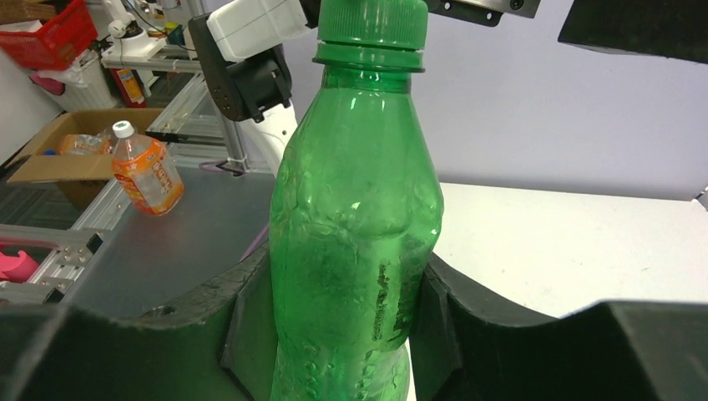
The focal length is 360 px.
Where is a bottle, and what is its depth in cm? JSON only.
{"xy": [357, 200], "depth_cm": 9.6}
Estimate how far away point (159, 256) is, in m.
0.697
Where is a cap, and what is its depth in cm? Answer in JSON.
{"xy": [375, 22], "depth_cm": 9.0}
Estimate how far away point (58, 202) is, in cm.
187.1
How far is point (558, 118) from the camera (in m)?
0.689
